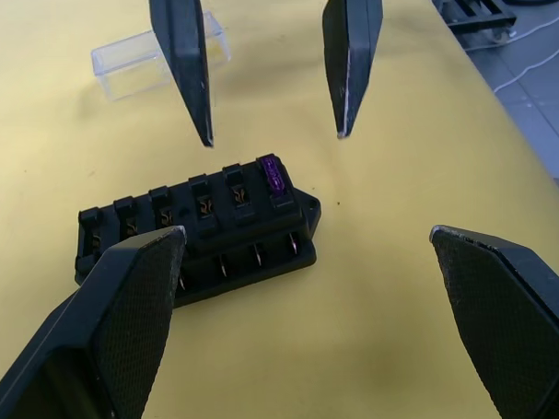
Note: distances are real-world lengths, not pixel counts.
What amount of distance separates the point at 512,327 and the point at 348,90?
0.262 feet

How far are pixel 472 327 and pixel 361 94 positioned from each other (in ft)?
0.25

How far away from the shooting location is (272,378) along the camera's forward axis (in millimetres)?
122

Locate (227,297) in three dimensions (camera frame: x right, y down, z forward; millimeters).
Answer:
(-21, 36, 146)

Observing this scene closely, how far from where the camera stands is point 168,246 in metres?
0.09

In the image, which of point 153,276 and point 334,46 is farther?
point 334,46

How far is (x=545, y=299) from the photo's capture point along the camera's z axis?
62 millimetres

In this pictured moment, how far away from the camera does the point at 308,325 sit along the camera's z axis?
134mm

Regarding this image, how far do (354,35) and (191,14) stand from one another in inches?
2.01

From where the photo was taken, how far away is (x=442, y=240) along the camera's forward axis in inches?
3.85

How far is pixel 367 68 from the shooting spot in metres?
0.12

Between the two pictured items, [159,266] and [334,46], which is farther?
[334,46]

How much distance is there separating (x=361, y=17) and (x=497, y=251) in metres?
0.08

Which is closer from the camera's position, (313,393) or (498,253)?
(498,253)

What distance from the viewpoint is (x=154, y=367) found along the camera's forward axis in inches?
3.09

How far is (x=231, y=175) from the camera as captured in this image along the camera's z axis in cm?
13.9

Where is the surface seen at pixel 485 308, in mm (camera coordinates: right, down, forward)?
(44, 21, 78)
